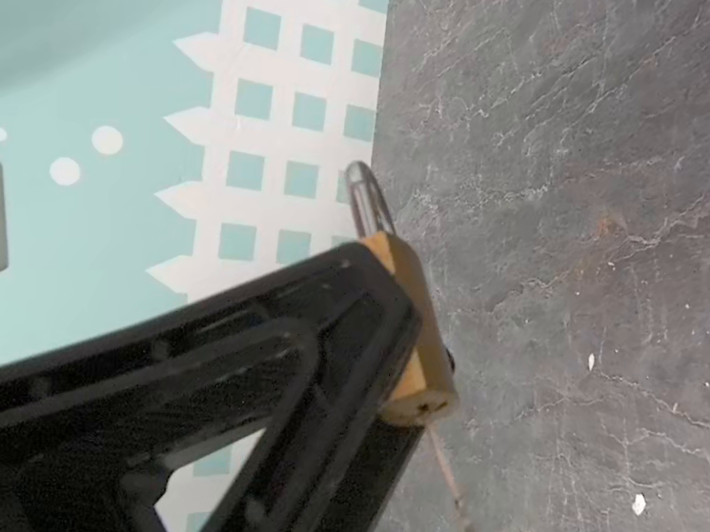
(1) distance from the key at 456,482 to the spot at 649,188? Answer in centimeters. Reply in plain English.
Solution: Taking depth into account, the key at 456,482 and the spot at 649,188 are 20.4 centimetres apart.
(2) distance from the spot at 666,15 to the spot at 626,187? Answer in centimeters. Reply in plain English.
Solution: Taking depth into account, the spot at 666,15 and the spot at 626,187 are 7.0 centimetres apart.
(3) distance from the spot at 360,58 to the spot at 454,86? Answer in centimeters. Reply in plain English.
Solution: Taking depth into account, the spot at 360,58 and the spot at 454,86 are 23.2 centimetres apart.
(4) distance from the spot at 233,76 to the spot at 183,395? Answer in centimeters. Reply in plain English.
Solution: Taking depth into account, the spot at 233,76 and the spot at 183,395 are 53.0 centimetres apart.
